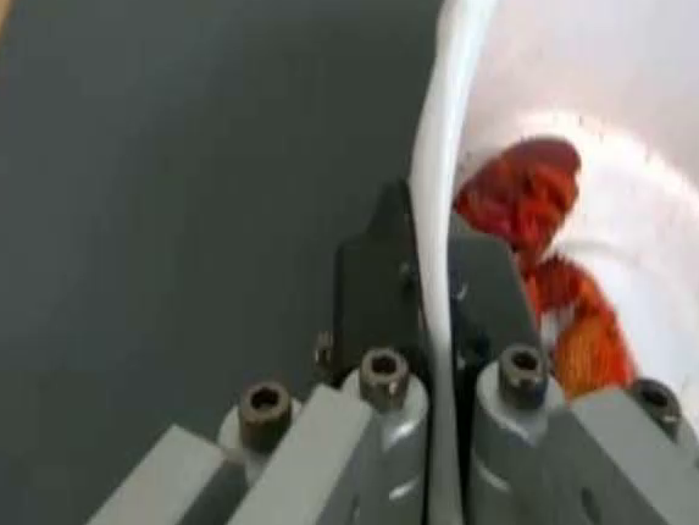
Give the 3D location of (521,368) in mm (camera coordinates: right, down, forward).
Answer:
(29, 13, 100)

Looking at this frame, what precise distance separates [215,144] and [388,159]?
69 mm

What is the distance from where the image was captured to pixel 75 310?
0.199m

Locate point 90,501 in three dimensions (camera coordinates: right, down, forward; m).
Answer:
(-0.080, 0.055, 0.186)

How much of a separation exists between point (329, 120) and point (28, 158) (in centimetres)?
11.1

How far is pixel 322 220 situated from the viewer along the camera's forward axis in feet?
0.744

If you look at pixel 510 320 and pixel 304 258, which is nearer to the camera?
pixel 510 320

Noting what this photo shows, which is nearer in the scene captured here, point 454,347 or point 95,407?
point 454,347

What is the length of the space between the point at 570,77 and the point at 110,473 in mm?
189

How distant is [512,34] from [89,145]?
5.98 inches

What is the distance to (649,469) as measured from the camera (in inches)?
2.96

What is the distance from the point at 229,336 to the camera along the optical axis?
208mm

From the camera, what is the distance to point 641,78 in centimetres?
21.8

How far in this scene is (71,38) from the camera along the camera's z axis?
0.737 ft

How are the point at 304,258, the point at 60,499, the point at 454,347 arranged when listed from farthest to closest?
the point at 304,258 > the point at 60,499 > the point at 454,347

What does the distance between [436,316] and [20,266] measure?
154 millimetres

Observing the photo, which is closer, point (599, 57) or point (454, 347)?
point (454, 347)

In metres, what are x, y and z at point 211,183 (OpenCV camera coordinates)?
(-0.051, -0.022, 0.221)

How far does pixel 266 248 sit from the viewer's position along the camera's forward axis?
8.63 inches

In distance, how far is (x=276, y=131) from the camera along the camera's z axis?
23.2 centimetres

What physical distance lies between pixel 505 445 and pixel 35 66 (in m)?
0.203

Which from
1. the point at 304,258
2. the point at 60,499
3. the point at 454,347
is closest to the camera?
the point at 454,347

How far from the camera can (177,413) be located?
0.649 ft
